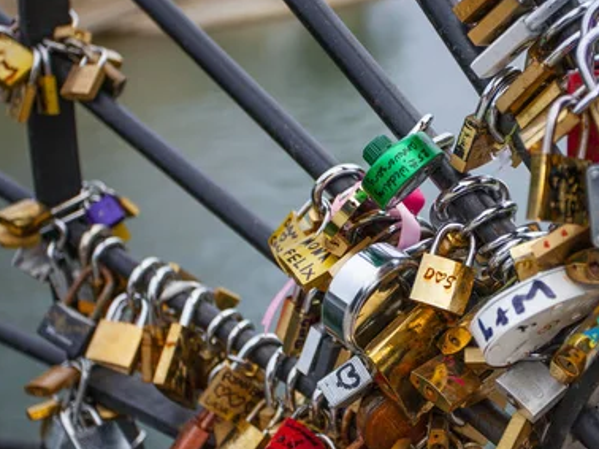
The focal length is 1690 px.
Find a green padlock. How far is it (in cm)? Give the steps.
Location: (398, 167)
Edges: (366, 192), (431, 140)
Size in pixels = √((431 − 366)² + (192 − 140)²) = 83 px
Physical size ≈ 4.6 cm
Distance = focal length × physical size ÷ size in pixels = 1690 × 4.6 ÷ 83 = 93.7 cm
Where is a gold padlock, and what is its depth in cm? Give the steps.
Location: (446, 276)
Edges: (438, 307), (457, 224)
Size in pixels = √((457 − 438)² + (307 − 224)²) = 85 px
Physical size ≈ 4.6 cm
Distance = focal length × physical size ÷ size in pixels = 1690 × 4.6 ÷ 85 = 91.5 cm
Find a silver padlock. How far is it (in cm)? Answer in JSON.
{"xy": [531, 314], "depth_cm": 85.2}
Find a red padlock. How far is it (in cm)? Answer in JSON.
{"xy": [595, 135], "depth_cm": 84.9}
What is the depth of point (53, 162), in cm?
140.3
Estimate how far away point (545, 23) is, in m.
0.884
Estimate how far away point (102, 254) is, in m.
1.335
